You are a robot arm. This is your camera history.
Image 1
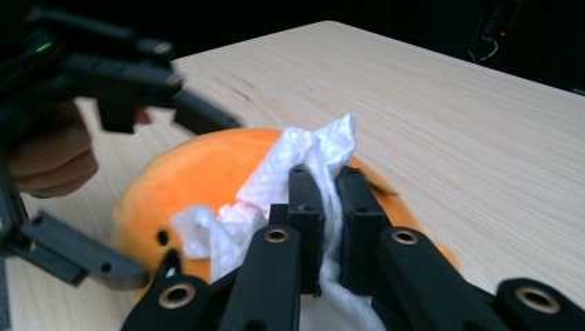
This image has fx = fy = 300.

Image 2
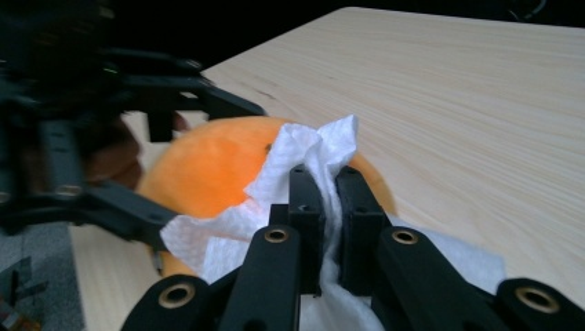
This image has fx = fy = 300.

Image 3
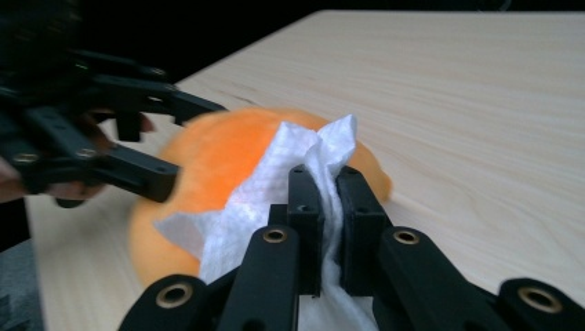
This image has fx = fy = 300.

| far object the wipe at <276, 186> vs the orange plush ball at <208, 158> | the orange plush ball |
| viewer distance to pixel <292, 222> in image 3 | 0.07 m |
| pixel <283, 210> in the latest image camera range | 0.09 m |
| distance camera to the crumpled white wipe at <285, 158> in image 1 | 0.11 m |
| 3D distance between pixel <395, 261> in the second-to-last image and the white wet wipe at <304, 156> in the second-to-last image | 0.05 m |
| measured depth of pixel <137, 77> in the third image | 0.20 m |
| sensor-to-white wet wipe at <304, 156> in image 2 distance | 0.11 m |
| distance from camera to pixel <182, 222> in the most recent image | 0.11 m |
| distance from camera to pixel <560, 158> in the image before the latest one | 0.23 m |
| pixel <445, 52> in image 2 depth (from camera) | 0.40 m |
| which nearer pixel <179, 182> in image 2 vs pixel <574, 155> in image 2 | pixel <179, 182> in image 2 |
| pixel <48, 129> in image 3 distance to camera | 0.15 m |
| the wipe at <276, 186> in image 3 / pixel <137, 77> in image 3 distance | 0.16 m |
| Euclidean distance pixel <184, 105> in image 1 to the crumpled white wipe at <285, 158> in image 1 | 0.07 m |
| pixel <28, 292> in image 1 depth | 0.19 m |
